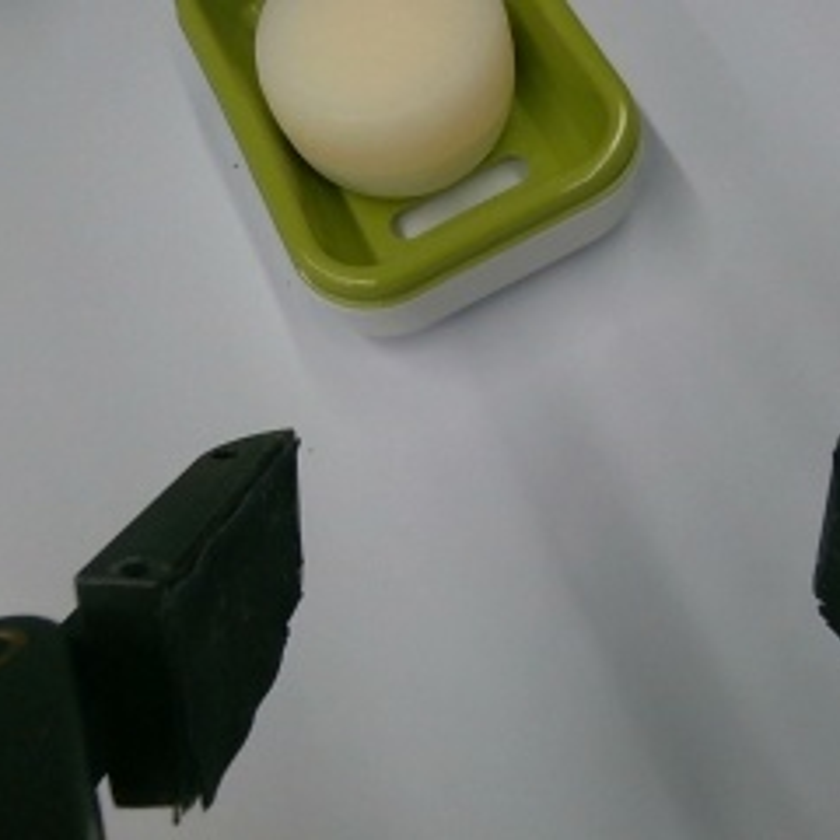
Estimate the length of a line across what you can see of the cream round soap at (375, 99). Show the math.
Actual size ≈ 6.2 cm
Edge pixels: (267, 99), (512, 99)
Apparent size = 512 - 267 = 245 px
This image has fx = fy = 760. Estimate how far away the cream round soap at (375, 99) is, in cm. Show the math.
Distance = focal length × actual size / apparent size = 760 × 6.2 / 245 = 19.2 cm
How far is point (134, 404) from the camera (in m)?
0.222
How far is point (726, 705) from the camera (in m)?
0.180
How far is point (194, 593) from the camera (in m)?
0.068
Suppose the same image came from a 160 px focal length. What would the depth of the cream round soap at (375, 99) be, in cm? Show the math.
Distance = focal length × actual size / apparent size = 160 × 6.2 / 245 = 4.0 cm
